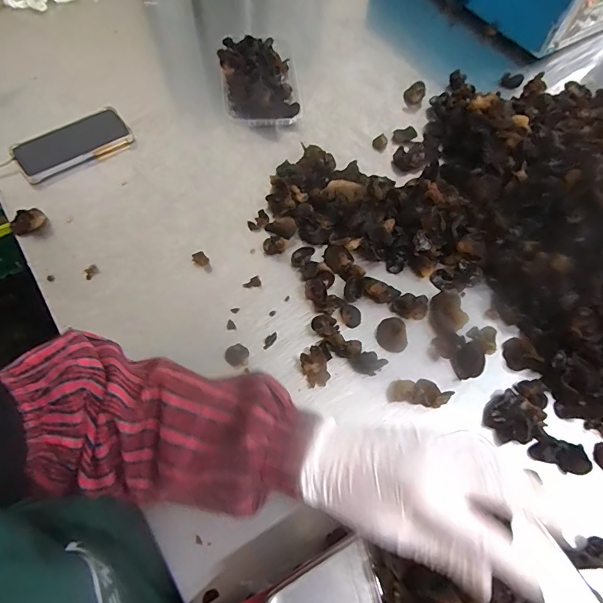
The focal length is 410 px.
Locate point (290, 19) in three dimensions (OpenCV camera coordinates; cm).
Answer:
(-3.3, -88.0, 127.2)

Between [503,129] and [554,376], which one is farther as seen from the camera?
[503,129]

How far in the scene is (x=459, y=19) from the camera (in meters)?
0.860

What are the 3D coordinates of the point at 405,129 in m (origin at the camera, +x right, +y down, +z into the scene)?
(0.176, -0.290, 0.689)

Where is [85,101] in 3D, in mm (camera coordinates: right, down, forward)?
(-348, -323, 659)

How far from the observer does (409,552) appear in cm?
24.6

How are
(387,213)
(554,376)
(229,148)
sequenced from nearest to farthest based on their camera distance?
(554,376) < (387,213) < (229,148)

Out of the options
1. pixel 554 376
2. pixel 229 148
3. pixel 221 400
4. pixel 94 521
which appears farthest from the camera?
pixel 229 148

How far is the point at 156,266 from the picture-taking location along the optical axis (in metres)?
0.544

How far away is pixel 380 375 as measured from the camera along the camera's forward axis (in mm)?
494

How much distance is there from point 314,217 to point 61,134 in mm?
426

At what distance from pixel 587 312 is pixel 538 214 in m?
0.146

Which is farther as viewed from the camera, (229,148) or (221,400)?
(229,148)

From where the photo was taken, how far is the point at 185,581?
38.7 centimetres

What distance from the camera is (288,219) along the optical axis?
569 millimetres

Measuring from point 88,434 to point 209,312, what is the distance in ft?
0.790

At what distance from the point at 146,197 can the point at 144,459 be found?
0.407m

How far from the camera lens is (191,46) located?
2.958ft

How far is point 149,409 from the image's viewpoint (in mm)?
301

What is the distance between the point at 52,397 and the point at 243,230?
34.7cm

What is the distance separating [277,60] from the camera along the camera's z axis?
71.0cm

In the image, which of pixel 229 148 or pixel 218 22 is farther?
pixel 218 22

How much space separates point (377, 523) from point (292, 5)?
144.3cm
